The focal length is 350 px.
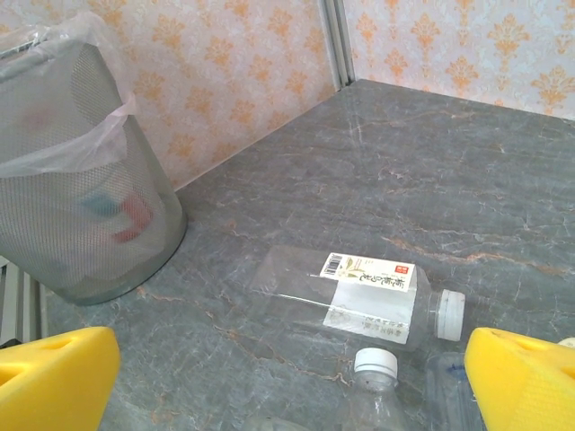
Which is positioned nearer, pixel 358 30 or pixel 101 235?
pixel 101 235

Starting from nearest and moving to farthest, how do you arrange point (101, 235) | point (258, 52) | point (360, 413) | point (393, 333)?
point (360, 413)
point (393, 333)
point (101, 235)
point (258, 52)

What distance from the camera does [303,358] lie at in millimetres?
328

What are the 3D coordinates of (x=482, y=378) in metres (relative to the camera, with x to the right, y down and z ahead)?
(0.048, 0.041, 0.087)

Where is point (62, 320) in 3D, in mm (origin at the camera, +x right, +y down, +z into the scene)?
(-301, 142, 457)

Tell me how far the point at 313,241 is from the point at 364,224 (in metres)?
0.066

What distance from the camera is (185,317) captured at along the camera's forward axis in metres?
0.404

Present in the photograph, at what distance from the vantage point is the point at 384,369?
0.842 ft

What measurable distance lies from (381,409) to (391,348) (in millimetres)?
82

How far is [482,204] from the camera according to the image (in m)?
0.403

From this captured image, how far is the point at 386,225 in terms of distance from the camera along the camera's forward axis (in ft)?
1.383

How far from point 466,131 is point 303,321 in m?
0.372

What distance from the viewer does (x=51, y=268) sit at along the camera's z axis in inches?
15.42

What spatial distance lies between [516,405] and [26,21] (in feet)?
2.172

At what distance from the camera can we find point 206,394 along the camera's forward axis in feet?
1.075

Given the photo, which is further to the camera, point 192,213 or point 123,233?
point 192,213

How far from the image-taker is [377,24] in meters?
0.666
